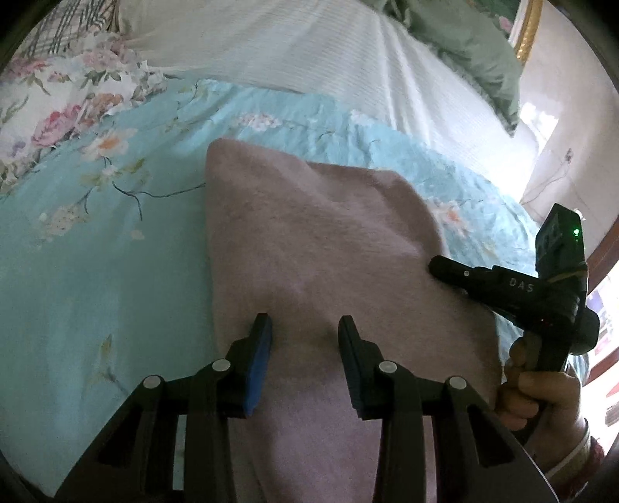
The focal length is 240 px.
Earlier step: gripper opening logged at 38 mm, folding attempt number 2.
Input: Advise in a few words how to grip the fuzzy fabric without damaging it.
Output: Pinch an edge gently, don't yank.
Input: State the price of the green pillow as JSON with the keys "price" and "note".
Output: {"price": null, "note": "can't tell from the photo"}
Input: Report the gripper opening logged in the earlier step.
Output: The logged gripper opening was 38 mm.
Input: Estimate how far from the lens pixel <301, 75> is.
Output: About 38.1 cm.
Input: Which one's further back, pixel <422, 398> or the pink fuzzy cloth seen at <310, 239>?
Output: The pink fuzzy cloth seen at <310, 239>.
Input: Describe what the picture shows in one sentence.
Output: A pinkish-brown fuzzy cloth lies over a teal floral sheet on a bed, with two black gripper jaws in front of it and a hand holding a black gripping device at its right edge.
